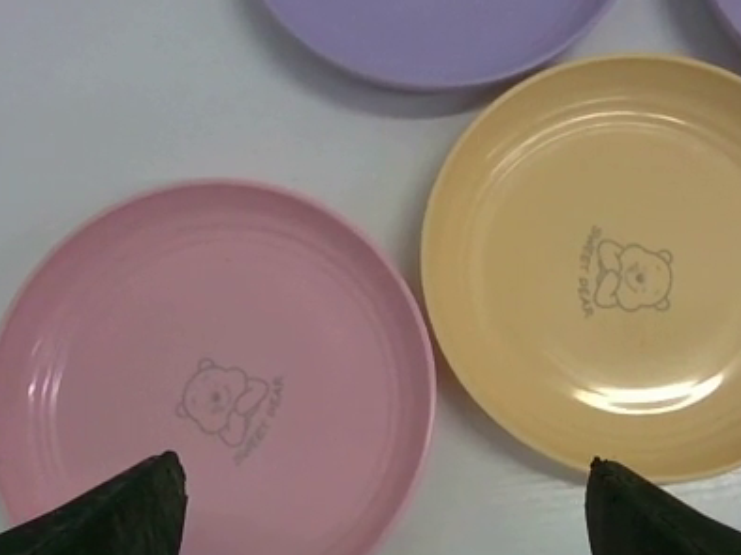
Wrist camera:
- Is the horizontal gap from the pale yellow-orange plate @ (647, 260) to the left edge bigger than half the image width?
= yes
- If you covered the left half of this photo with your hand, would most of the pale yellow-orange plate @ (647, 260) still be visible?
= yes
